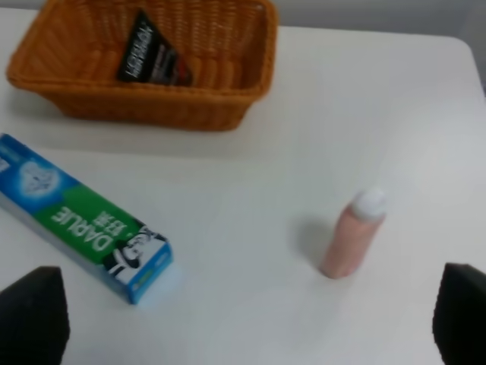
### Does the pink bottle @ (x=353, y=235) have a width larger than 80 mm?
No

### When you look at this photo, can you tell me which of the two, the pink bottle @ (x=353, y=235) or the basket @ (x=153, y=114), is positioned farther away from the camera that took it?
The basket

